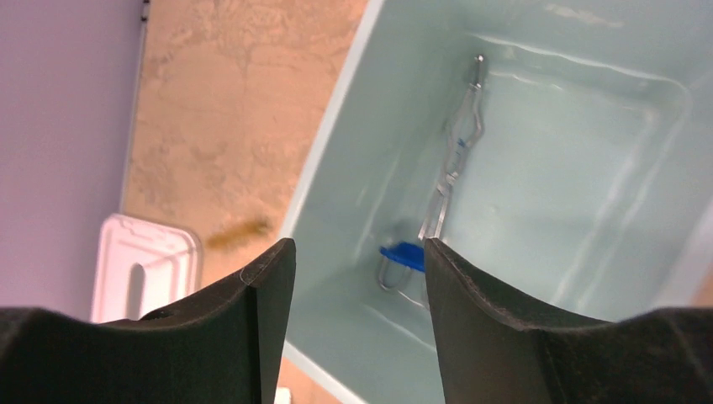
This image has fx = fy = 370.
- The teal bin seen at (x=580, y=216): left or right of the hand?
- right
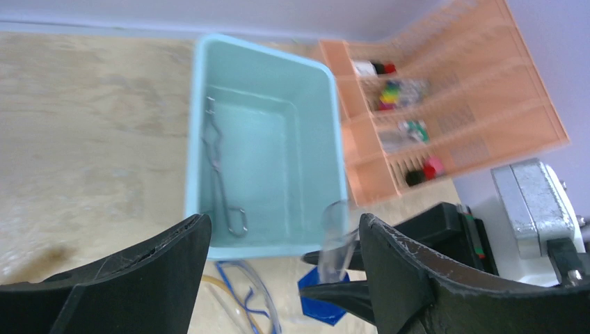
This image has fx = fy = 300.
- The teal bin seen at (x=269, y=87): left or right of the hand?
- left
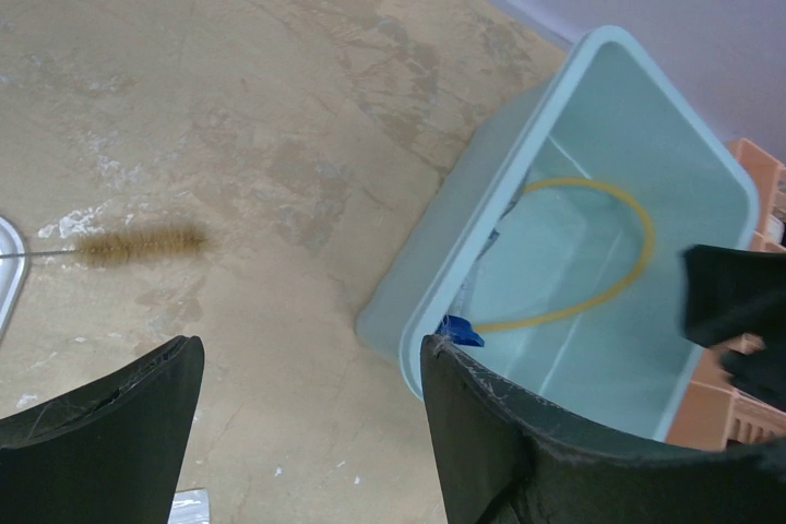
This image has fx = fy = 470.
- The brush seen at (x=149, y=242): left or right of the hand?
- left
